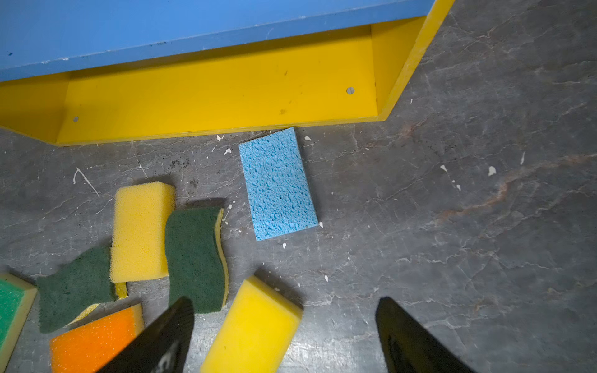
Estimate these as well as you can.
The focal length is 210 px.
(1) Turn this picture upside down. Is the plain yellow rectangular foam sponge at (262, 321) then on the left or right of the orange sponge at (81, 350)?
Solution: left
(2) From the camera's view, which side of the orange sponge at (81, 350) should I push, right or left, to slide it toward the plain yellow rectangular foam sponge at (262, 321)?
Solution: left
